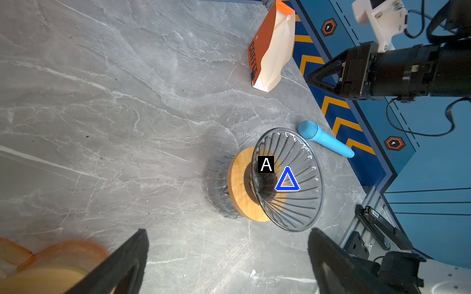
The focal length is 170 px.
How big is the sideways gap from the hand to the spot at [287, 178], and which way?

right 86 mm

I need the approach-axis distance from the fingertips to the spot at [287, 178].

128 mm

